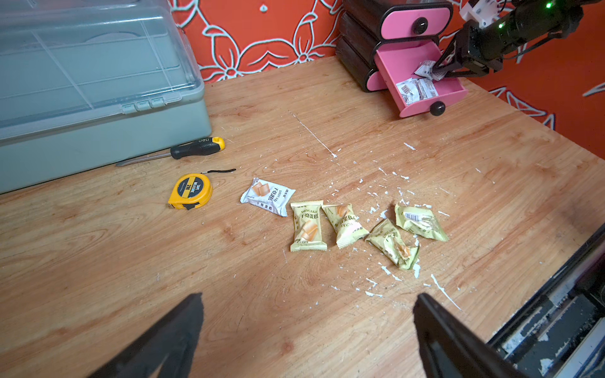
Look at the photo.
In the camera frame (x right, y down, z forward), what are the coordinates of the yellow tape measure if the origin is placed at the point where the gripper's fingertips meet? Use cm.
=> -18.5, -3.7, 25.1
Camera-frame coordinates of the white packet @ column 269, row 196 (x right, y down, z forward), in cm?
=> -5.8, 2.0, 35.2
